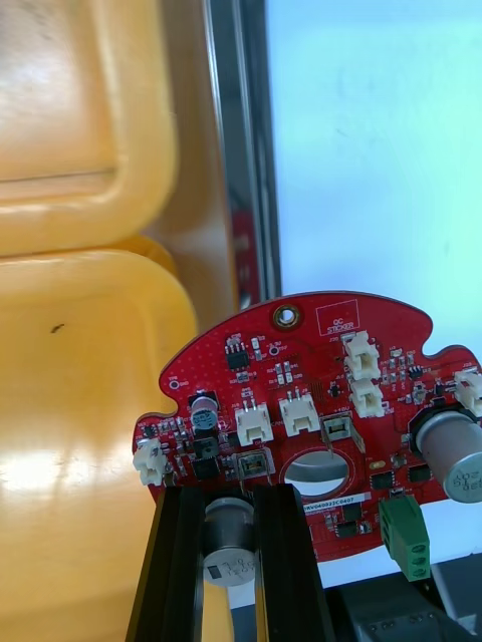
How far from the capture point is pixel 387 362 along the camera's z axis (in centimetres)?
10.1

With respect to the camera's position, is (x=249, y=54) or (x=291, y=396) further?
(x=249, y=54)

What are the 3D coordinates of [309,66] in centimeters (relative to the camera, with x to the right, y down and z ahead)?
(3.3, -10.3, 16.5)

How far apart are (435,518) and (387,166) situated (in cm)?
24.2

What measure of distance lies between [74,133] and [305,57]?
102 mm

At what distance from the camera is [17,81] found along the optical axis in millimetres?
154

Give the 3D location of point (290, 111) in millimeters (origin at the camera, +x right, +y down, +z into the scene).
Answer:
(26, -87, 170)

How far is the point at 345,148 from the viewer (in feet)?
0.59

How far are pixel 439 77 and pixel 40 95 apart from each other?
0.17 metres

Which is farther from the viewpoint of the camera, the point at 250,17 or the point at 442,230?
the point at 442,230

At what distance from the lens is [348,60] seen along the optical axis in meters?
0.17

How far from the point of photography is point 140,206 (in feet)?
0.37

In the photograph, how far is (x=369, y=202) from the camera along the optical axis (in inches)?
7.43

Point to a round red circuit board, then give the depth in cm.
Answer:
(301,396), 10.3 cm

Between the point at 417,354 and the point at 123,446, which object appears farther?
the point at 123,446

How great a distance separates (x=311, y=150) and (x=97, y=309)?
124 millimetres

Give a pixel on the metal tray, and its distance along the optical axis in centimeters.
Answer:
(238, 151), 17.3 centimeters

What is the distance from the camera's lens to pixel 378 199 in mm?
189

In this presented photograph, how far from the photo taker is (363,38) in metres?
0.16
